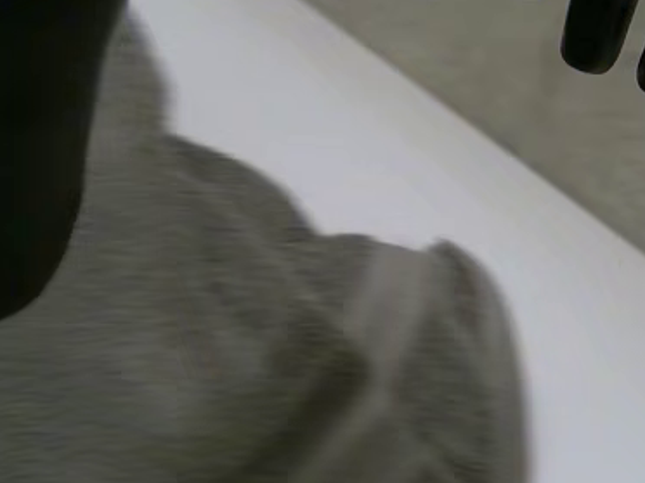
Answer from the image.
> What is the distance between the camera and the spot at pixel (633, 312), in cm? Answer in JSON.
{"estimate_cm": 54.3}
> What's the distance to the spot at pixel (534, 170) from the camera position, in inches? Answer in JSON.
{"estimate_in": 28.5}
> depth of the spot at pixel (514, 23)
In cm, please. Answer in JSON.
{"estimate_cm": 71.2}
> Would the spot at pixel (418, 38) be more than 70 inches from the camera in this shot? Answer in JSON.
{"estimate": false}
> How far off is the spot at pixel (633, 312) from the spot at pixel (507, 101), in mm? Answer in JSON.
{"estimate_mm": 291}
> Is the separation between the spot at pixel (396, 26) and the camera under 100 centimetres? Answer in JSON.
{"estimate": true}
